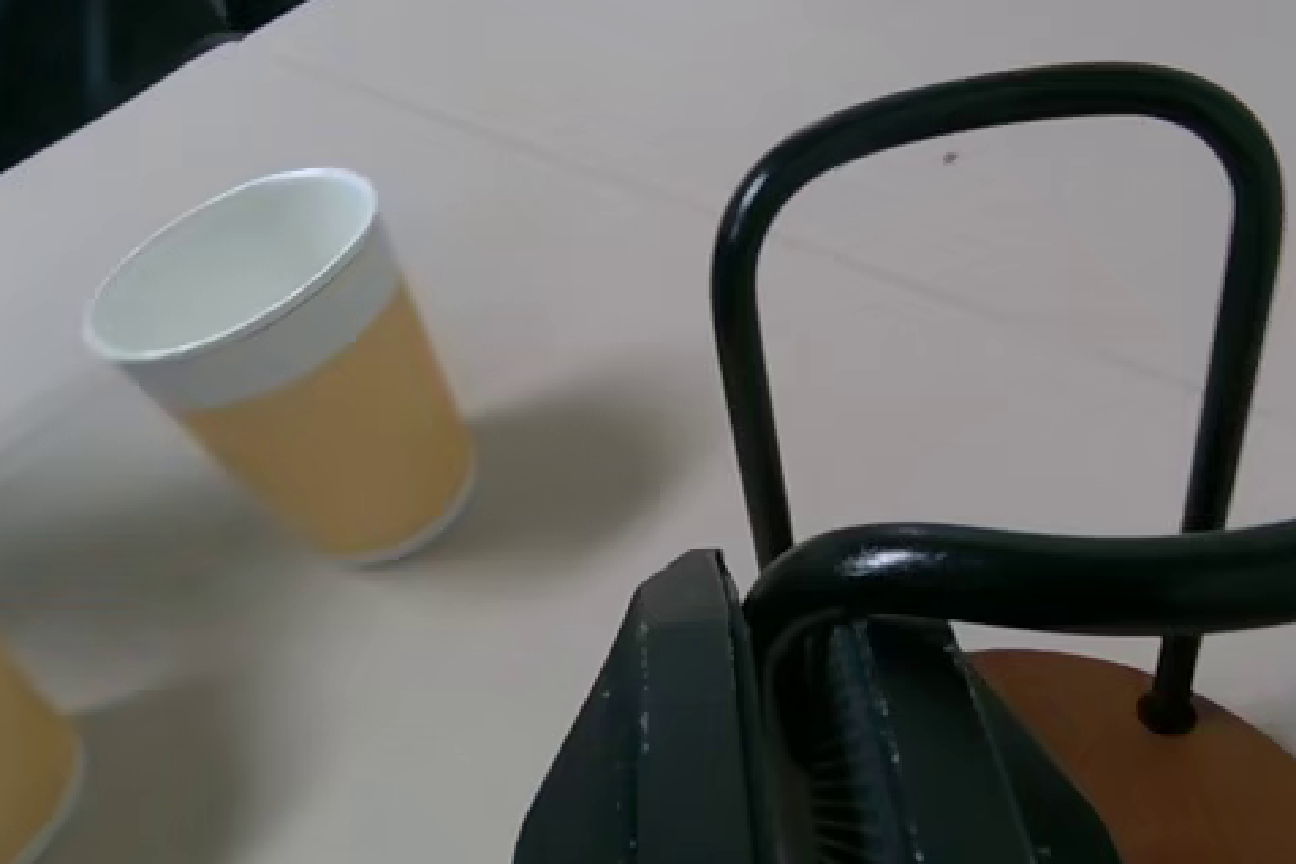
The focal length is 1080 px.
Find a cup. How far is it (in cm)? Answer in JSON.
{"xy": [264, 316], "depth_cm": 24.0}
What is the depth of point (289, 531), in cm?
31.5
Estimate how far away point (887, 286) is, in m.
0.313
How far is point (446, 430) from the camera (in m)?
0.295
